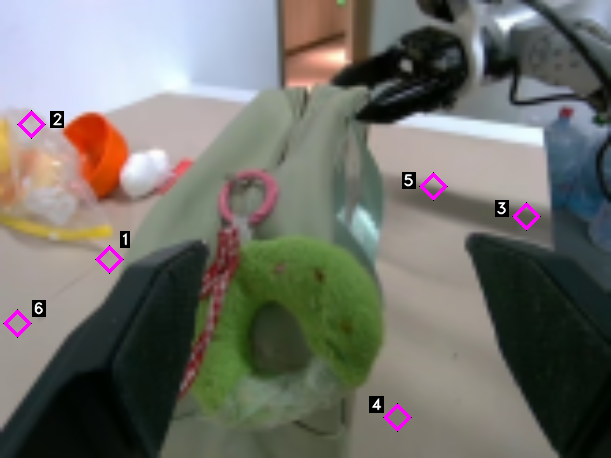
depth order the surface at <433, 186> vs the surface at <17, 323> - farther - The surface at <433, 186>.
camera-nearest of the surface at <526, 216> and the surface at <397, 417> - The surface at <397, 417>.
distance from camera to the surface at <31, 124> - 39.0 cm.
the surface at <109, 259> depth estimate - 35.9 cm.
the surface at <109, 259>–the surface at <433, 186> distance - 36.7 cm.
